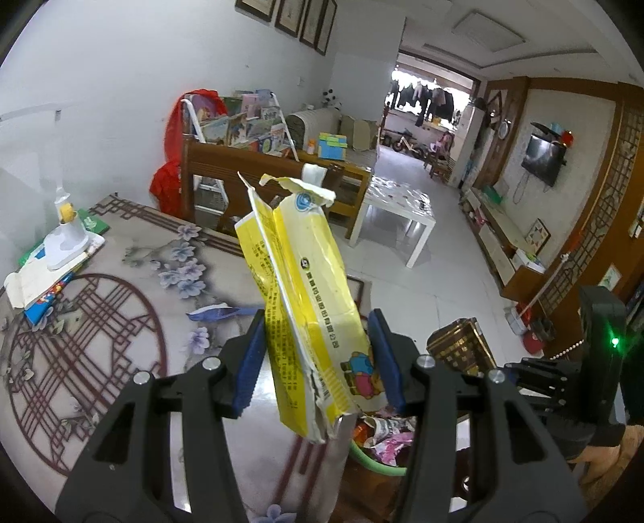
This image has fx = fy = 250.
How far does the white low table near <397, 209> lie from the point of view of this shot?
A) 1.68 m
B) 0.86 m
A
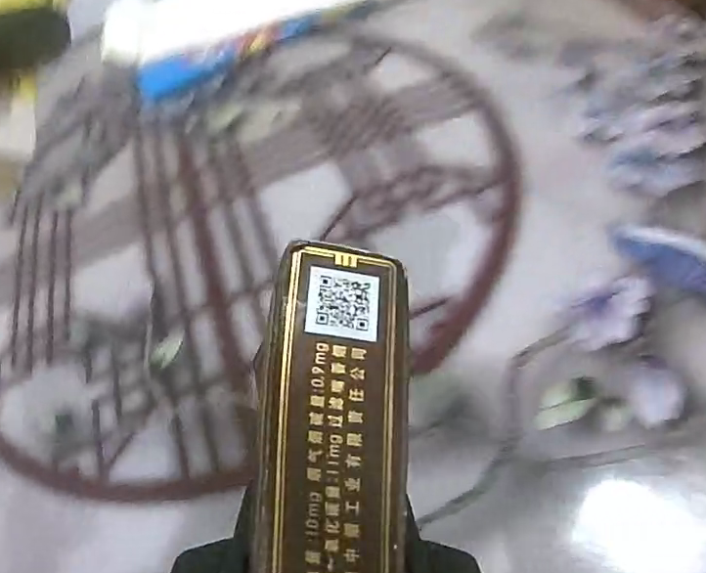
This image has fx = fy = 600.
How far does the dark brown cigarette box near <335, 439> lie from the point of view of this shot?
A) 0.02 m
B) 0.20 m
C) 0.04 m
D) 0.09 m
D
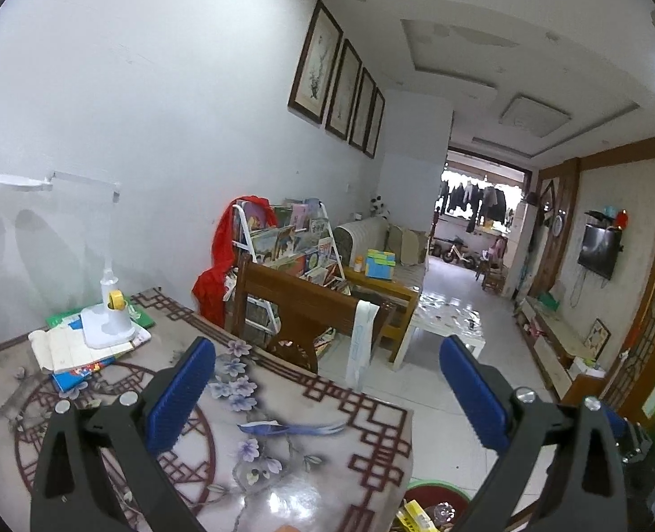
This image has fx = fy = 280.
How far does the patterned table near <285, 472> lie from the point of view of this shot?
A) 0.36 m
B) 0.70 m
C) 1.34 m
A
